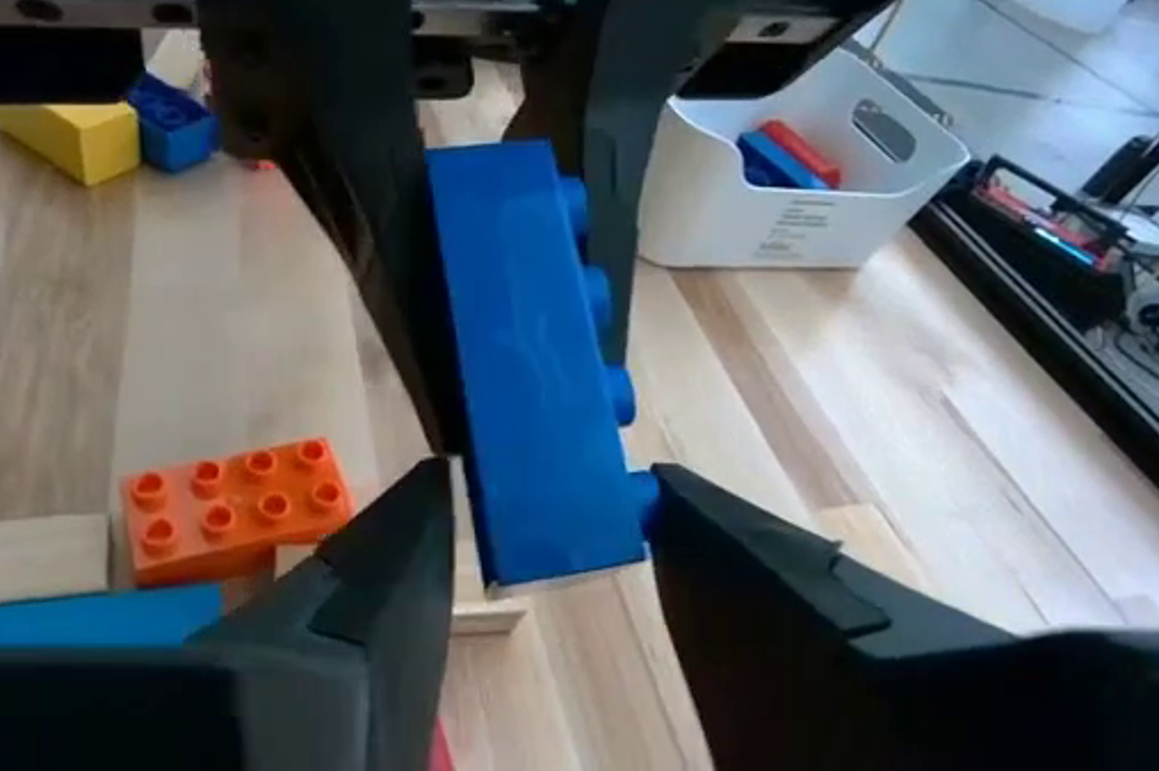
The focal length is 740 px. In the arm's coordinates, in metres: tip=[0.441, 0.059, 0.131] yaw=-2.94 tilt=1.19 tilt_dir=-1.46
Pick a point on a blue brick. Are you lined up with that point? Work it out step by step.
Blue brick: pixel (557, 496)
Where the gripper would land, going straight down: (557, 491)
Offset right in the picture ≈ -0.004 m
Offset up in the picture ≈ -0.009 m
Picture right, in the arm's axes = (cos(yaw), sin(yaw)) = (cos(-2.94), sin(-2.94)) = (-0.980, -0.200)
Picture up, in the arm's axes = (-sin(yaw), cos(yaw)) = (0.200, -0.980)
Move = offset right × picture right + offset up × picture up = -0.004 × (-0.980, -0.200) + (-0.009) × (0.200, -0.980) = (0.002, 0.010) m
Goal = tip + move = (0.441, 0.059) + (0.002, 0.010) = (0.443, 0.069) m
Length of the move = √(0.002² + 0.010²) = 0.010 m
Lined up (within 0.02 m)? 0.010 < 0.02, so yes
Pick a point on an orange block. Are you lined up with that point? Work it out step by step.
Orange block: pixel (213, 509)
Where the gripper would land, going straight down: (557, 491)
Offset right in the picture ≈ -0.067 m
Offset up in the picture ≈ 0.061 m, after correcting for the viewing angle (in raw pixels, the point is below the landing spot)
Picture right, in the arm's axes = (cos(yaw), sin(yaw)) = (cos(-2.94), sin(-2.94)) = (-0.980, -0.200)
Picture up, in the arm's axes = (-sin(yaw), cos(yaw)) = (0.200, -0.980)
Move = offset right × picture right + offset up × picture up = -0.067 × (-0.980, -0.200) + 0.061 × (0.200, -0.980) = (0.078, -0.046) m
Goal = tip + move = (0.441, 0.059) + (0.078, -0.046) = (0.519, 0.013) m
Length of the move = √(0.078² + (-0.046)²) = 0.091 m
Lined up (within 0.02 m)? 0.091 ≥ 0.02, so no
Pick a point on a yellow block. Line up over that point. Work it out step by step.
Yellow block: pixel (80, 135)
Where the gripper would land, going straight down: (557, 491)
Offset right in the picture ≈ -0.165 m
Offset up in the picture ≈ 0.226 m
Picture right, in the arm's axes = (cos(yaw), sin(yaw)) = (cos(-2.94), sin(-2.94)) = (-0.980, -0.200)
Picture up, in the arm's axes = (-sin(yaw), cos(yaw)) = (0.200, -0.980)
Move = offset right × picture right + offset up × picture up = -0.165 × (-0.980, -0.200) + 0.226 × (0.200, -0.980) = (0.207, -0.188) m
Goal = tip + move = (0.441, 0.059) + (0.207, -0.188) = (0.648, -0.129) m
Length of the move = √(0.207² + (-0.188)²) = 0.280 m
Lined up to begin with (within 0.02 m)? 0.280 ≥ 0.02, so no
